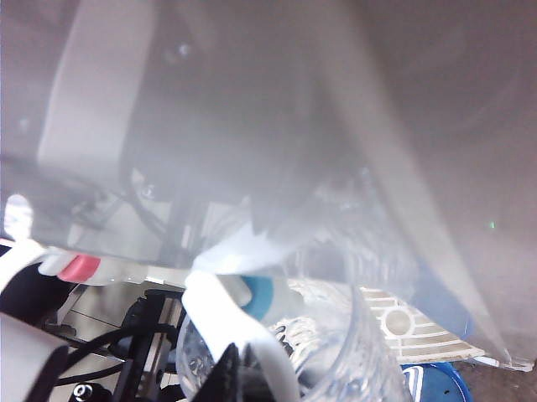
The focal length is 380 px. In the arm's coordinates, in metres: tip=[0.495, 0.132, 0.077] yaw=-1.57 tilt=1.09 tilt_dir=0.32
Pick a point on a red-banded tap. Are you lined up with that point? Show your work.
Red-banded tap: pixel (77, 268)
Going straight down, the gripper lands at: (242, 348)
Gap right in the picture ≈ -0.115 m
Gap up in the picture ≈ 0.041 m
Picture right, in the arm's axes = (cos(yaw), sin(yaw)) = (cos(-1.57), sin(-1.57)) = (0.001, -1.000)
Picture up, in the arm's axes = (-sin(yaw), cos(yaw)) = (1.000, 0.001)
Move = gap right · picture right + gap up · picture up = -0.115 · (0.001, -1.000) + 0.041 · (1.000, 0.001) = (0.041, 0.115) m
Target = tip + move = (0.495, 0.132) + (0.041, 0.115) = (0.536, 0.247) m
Distance to move = √(0.041² + 0.115²) = 0.122 m
Lined up (within 0.02 m)? 0.122 ≥ 0.02, so no
